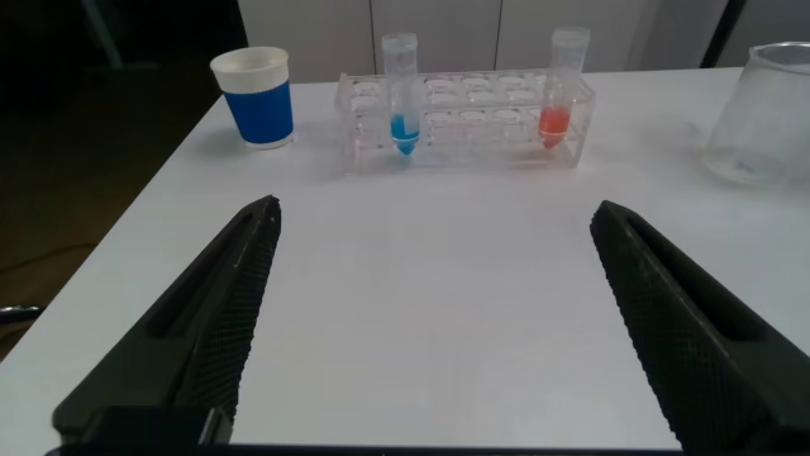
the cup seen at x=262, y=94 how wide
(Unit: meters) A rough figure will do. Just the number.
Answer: 0.06
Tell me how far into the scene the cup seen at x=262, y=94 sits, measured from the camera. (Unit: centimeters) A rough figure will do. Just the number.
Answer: 42
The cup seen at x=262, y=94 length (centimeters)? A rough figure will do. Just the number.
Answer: 11
